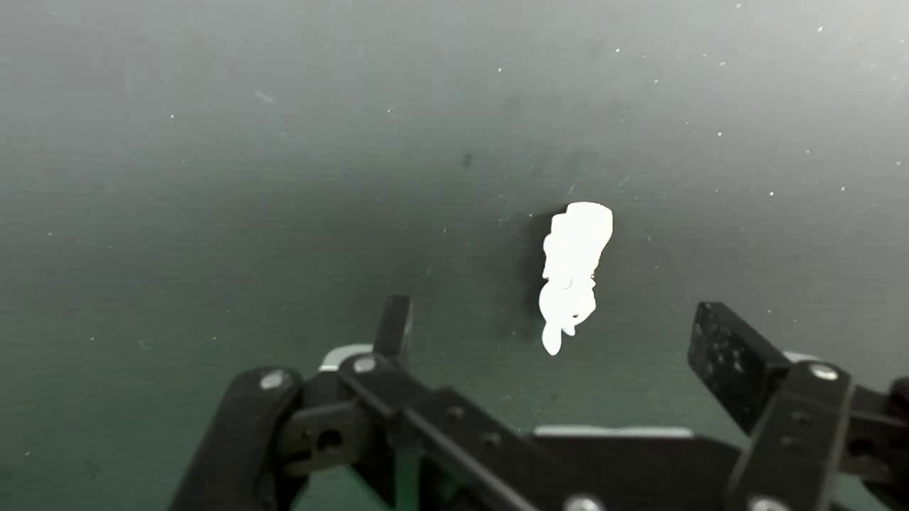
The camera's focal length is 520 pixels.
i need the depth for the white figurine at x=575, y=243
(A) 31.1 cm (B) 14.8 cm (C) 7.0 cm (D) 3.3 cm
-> A
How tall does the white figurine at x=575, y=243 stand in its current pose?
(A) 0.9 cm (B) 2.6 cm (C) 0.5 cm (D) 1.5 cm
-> B
